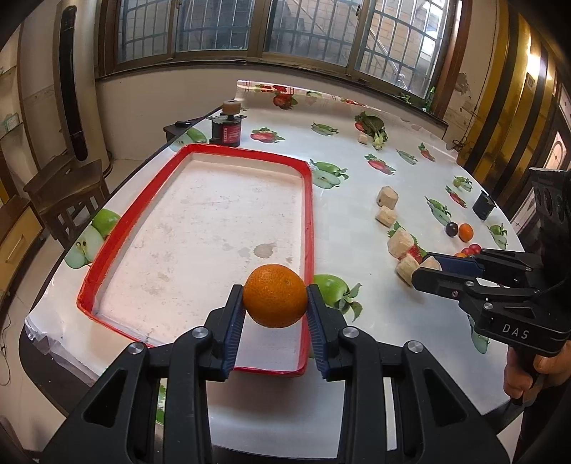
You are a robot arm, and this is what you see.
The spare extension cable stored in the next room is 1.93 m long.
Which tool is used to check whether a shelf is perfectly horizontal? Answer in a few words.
A spirit level
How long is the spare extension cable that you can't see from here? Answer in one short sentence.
The spare extension cable is 1.93 m long.
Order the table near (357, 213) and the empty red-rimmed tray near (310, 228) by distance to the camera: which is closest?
the empty red-rimmed tray
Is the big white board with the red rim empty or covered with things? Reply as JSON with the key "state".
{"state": "empty"}
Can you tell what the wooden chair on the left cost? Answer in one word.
Unknown
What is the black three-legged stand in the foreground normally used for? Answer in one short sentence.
It is normally used to hold a camera or similar device steady.
